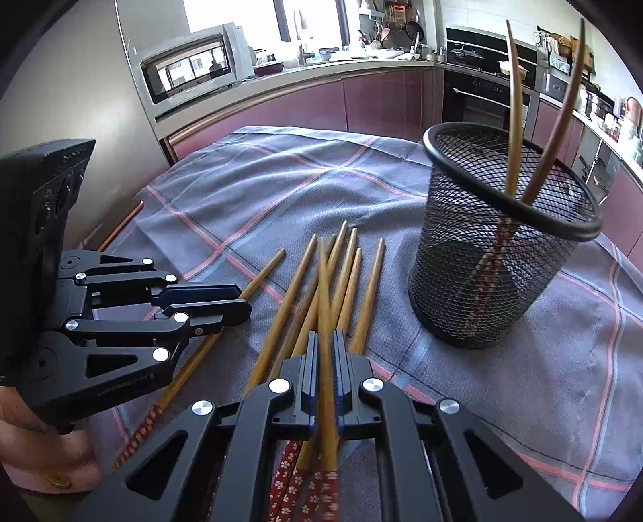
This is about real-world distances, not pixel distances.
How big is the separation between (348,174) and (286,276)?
13.8 centimetres

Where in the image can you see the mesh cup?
[482,289]

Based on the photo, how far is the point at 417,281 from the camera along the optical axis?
0.137m

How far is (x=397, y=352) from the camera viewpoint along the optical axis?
128 millimetres

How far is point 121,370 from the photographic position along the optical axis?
0.229ft

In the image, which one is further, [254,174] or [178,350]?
[254,174]

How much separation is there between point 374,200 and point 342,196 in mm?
30

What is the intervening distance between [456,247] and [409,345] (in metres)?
0.063

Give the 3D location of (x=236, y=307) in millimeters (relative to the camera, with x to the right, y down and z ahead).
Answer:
(-53, 18, 144)

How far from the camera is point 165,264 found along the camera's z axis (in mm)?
198

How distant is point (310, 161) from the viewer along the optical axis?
27.1cm

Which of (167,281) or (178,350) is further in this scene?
(167,281)

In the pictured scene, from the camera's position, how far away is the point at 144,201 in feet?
0.974

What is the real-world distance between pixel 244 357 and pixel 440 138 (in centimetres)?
16.0

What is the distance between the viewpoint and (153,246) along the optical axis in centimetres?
21.8

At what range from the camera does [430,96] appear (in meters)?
1.536

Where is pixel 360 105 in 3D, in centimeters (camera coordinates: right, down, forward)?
(17.3, -80.1, 93.0)
